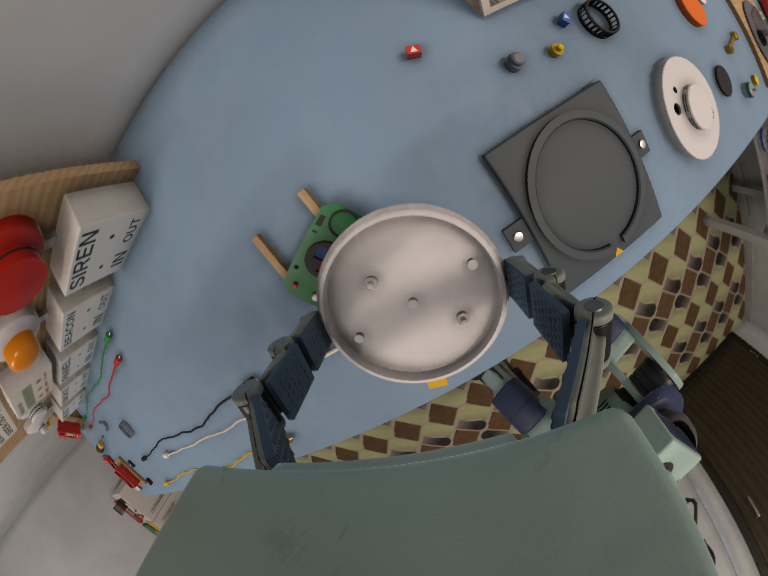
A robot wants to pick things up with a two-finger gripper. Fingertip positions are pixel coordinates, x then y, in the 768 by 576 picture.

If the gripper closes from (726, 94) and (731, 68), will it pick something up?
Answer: No

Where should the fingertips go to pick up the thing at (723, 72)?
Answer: [[712, 57], [728, 104]]

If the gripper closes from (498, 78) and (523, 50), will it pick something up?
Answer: Yes

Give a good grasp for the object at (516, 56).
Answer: [[495, 50], [529, 79]]

